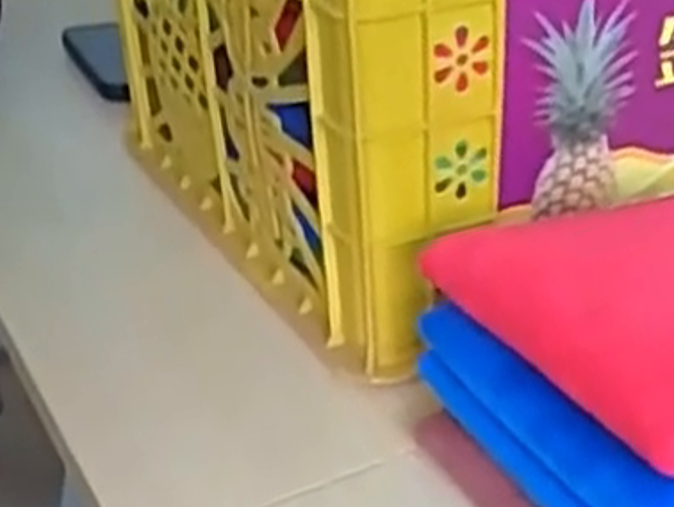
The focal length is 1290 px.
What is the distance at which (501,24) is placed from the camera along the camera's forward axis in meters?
0.629

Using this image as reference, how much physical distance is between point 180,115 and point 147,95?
8.1 cm

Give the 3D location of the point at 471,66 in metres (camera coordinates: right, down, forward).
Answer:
(0.066, -0.092, 0.631)

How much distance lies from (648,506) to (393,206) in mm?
236

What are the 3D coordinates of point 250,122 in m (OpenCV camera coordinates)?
(-0.049, -0.076, 0.758)

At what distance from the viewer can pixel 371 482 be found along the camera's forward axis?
0.609 metres

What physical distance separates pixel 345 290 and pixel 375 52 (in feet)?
0.454

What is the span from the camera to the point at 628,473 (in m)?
0.482

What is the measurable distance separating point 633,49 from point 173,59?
1.070 feet

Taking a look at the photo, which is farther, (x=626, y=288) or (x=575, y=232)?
(x=575, y=232)

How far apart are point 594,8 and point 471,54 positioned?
2.96 inches

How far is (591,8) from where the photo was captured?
64.6 cm

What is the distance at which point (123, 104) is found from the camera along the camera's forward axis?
1080 mm

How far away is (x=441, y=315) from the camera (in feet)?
1.931

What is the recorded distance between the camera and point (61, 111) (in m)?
1.108

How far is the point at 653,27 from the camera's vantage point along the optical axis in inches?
26.54

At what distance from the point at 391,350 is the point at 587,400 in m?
0.208

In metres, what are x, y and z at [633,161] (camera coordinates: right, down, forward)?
(0.165, -0.051, 0.704)

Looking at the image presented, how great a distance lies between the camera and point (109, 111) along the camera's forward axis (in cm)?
109.0
